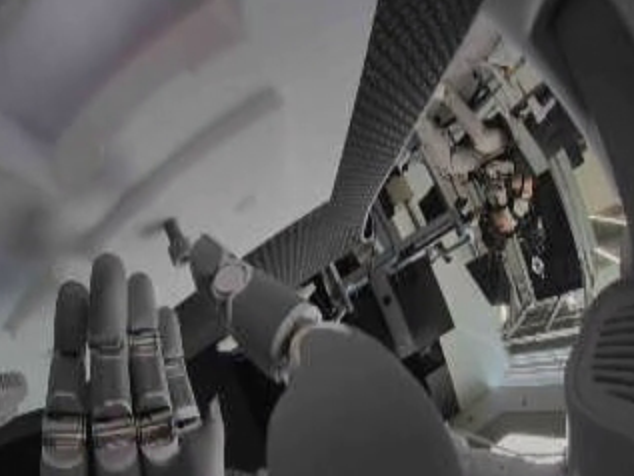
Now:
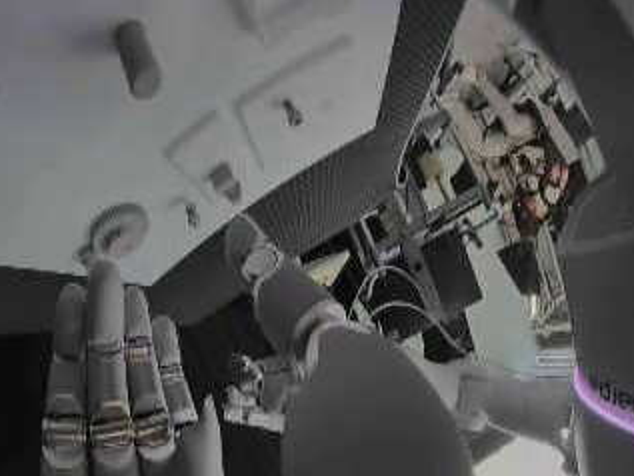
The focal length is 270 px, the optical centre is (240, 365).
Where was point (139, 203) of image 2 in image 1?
[2, 365]
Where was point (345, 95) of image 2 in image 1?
[281, 167]
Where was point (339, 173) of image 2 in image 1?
[287, 244]
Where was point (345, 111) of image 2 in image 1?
[284, 185]
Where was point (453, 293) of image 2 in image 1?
[422, 326]
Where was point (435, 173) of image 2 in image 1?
[403, 197]
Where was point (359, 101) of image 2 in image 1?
[306, 169]
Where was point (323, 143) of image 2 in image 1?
[256, 227]
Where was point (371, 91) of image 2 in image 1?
[325, 152]
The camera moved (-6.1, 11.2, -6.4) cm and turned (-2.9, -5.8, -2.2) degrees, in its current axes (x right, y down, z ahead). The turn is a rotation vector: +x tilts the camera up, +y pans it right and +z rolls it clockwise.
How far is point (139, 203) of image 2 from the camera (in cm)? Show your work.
Same point in image 1: (2, 365)
Lens distortion: too large to triangulate
Depth ≈ 23.4 cm
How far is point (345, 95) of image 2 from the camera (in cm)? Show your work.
Same point in image 1: (281, 167)
Lens distortion: too large to triangulate
Depth ≈ 21.0 cm
